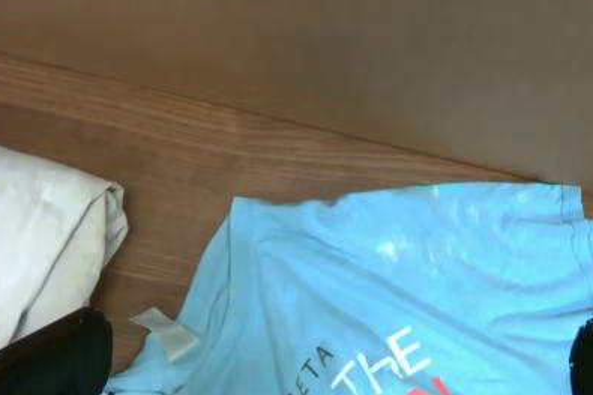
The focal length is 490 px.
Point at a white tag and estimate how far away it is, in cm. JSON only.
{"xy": [174, 337], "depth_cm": 37.3}
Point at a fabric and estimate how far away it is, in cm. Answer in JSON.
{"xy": [389, 305], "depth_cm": 40.6}
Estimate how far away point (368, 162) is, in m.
0.454
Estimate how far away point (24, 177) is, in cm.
33.9
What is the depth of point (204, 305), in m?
0.387
